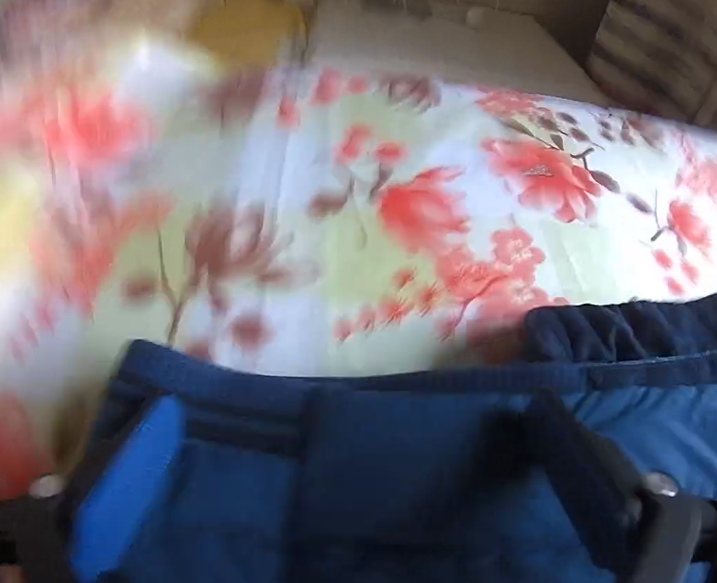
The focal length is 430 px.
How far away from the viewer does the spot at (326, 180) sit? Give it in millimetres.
234 mm
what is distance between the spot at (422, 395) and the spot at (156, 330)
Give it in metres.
0.118 m
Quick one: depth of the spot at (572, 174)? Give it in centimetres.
25.9 cm
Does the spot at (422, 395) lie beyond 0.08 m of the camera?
Yes
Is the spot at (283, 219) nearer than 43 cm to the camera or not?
Yes
